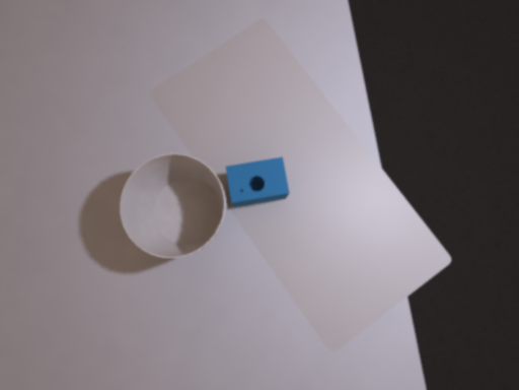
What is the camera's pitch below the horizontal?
approximately 82°
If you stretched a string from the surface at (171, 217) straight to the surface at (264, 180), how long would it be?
approximately 14.0 cm
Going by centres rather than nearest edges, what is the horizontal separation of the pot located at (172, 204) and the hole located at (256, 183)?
approximately 9.7 cm
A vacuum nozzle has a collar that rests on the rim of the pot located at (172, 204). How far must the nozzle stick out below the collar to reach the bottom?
approximately 7.7 cm
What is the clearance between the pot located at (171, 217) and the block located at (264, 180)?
approximately 0.6 cm
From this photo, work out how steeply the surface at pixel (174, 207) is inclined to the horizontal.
approximately 0°
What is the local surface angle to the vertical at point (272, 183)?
approximately 90°
